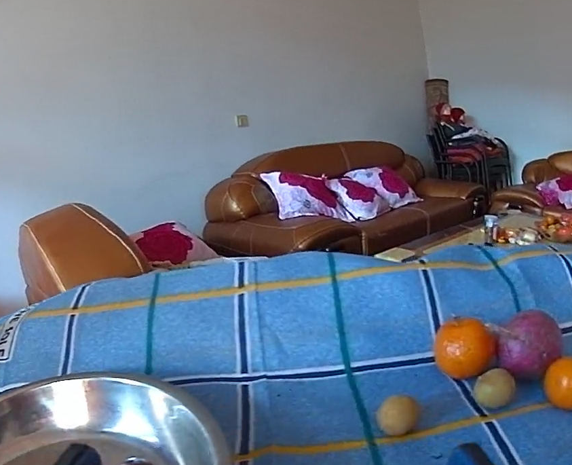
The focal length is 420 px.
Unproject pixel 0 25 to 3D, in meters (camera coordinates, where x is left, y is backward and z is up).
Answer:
(1.585, -1.780, 1.329)

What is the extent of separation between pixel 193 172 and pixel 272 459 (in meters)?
2.583

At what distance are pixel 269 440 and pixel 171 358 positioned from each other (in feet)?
0.385

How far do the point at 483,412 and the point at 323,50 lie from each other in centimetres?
352.7

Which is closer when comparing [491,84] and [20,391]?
[20,391]

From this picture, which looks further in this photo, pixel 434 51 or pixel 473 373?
pixel 434 51

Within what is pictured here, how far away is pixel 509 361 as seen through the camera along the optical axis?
0.248 m

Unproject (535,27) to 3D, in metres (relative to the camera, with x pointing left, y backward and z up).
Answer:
(-2.414, -3.233, 2.200)

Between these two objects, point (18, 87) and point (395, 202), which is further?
point (395, 202)

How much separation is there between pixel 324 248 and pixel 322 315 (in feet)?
5.857

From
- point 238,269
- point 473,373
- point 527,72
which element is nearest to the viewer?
point 473,373

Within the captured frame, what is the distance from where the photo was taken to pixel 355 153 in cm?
324.1

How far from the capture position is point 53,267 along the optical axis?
1.091m

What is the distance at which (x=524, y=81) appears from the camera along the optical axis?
347.9 cm

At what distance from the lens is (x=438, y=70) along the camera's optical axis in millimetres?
4190

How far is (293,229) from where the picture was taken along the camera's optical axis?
2.145m

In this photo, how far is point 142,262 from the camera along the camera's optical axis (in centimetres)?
117.9

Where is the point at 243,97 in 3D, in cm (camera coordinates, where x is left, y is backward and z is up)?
(28.9, -287.7, 98.3)

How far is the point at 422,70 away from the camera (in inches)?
165.17

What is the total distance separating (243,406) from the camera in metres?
0.262

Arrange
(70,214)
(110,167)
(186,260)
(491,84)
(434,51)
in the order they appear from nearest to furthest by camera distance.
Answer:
(70,214)
(186,260)
(110,167)
(491,84)
(434,51)

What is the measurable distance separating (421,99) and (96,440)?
4.557 meters

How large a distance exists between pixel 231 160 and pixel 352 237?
108.0 cm
